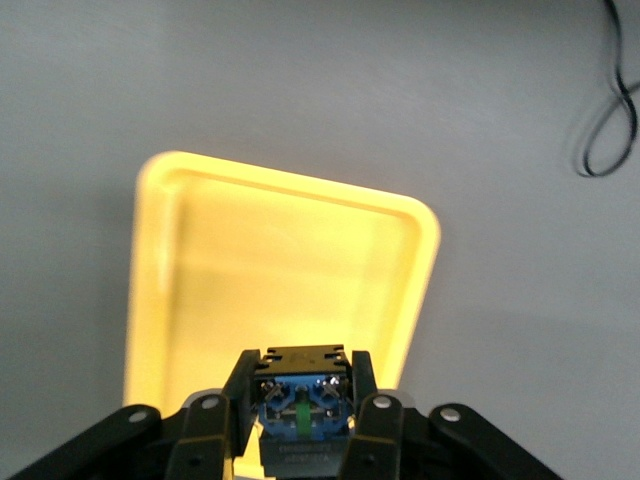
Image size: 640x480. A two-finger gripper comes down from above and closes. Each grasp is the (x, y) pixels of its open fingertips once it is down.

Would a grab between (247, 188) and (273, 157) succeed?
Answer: No

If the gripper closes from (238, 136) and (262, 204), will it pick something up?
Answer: Yes

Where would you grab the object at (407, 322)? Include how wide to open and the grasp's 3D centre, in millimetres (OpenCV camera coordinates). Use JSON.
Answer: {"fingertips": [[258, 193], [261, 152]], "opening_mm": 37, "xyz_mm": [-57, -62, 352]}

